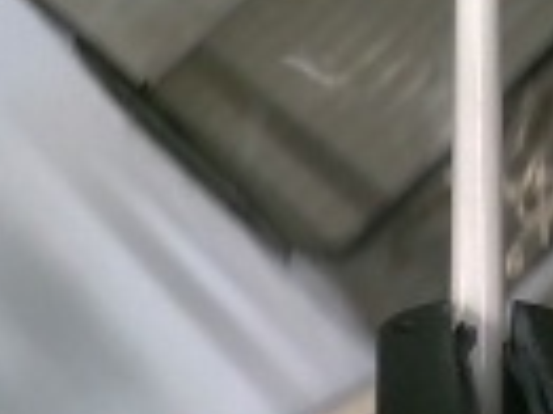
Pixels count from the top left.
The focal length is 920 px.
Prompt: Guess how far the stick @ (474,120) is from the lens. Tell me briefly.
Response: Its depth is about 0.115 m.

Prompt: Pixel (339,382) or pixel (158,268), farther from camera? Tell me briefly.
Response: Pixel (158,268) sits farther back.

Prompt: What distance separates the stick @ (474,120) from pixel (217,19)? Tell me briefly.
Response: Just about 0.228 m.

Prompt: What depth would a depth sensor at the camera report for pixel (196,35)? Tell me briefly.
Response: It's 0.330 m away.

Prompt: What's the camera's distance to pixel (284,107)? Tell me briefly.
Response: Around 0.303 m.

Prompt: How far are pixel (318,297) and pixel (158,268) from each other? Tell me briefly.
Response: I'd say 0.056 m.

